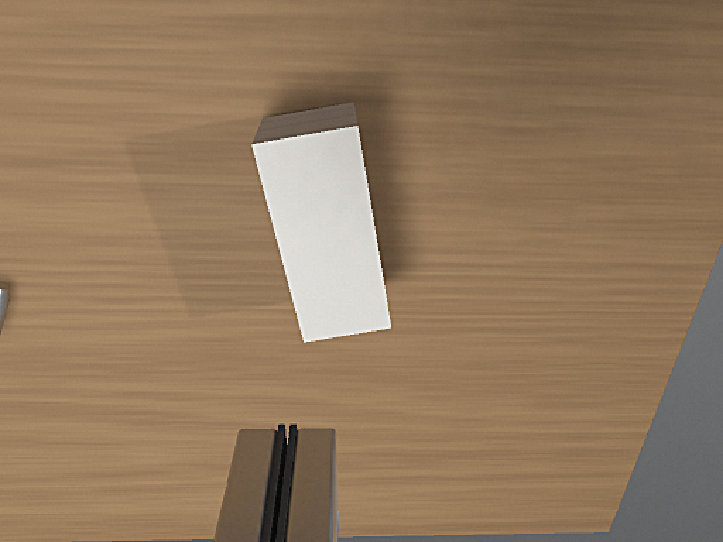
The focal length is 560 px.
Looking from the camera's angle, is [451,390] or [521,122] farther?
[451,390]

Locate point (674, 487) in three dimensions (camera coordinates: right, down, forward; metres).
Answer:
(0.709, 0.492, 1.278)

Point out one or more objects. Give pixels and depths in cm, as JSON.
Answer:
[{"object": "block", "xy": [324, 220], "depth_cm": 17.7}]

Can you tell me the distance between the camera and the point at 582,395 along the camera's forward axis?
259mm

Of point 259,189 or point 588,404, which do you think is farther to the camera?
point 588,404

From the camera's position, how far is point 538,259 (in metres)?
0.223

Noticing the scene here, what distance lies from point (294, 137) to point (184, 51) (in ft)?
0.166

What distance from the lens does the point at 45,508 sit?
0.912 ft

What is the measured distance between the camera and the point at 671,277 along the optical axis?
230 mm

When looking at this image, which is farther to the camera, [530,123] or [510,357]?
[510,357]

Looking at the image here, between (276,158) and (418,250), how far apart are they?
7.5cm

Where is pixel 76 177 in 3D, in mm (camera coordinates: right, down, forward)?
(-100, -33, 197)

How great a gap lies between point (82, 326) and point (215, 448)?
0.273 feet

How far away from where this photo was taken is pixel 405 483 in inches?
11.10

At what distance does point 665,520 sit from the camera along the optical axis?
1333 millimetres

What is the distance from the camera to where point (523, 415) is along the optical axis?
10.37 inches

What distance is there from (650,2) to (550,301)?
11.3 centimetres

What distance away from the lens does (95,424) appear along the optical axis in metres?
0.253
